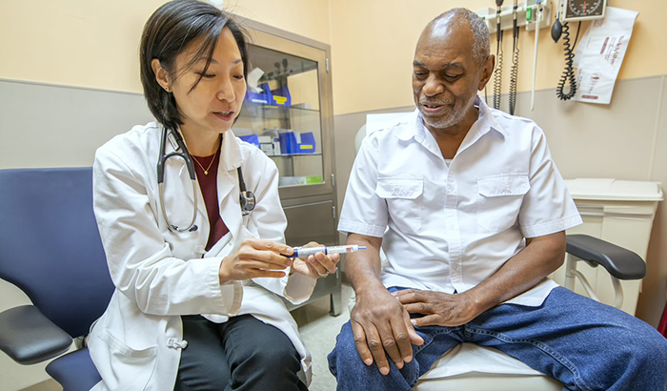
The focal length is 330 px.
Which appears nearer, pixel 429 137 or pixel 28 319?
pixel 28 319

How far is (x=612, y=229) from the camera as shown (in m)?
1.29

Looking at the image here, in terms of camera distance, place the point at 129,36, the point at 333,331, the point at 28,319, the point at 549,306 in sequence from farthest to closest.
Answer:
the point at 333,331 → the point at 129,36 → the point at 549,306 → the point at 28,319

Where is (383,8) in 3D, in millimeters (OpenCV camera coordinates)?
(335, -1254, 2199)

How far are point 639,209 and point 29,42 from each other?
7.94 ft

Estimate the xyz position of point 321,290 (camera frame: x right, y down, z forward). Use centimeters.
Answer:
(-7, 57, 198)

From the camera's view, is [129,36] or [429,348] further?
[129,36]

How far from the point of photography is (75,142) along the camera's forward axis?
1.39 meters

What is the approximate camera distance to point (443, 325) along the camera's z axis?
0.82m

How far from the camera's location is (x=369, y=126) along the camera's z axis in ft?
5.08

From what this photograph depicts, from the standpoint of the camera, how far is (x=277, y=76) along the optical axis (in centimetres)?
206

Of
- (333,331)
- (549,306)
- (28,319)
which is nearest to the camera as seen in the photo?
(28,319)

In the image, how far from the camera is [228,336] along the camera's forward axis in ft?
2.76

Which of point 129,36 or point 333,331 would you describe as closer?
point 129,36

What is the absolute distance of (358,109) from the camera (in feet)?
8.01

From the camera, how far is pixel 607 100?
1502mm

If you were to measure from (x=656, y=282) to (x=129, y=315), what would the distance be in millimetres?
2122

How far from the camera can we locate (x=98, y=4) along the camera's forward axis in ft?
4.68

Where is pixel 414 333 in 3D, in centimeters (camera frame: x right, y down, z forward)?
(18, 31, 75)

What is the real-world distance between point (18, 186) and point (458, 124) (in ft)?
4.22

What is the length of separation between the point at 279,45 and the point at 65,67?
953 mm

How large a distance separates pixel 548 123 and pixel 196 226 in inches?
67.8

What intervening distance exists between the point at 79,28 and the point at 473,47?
5.12 feet
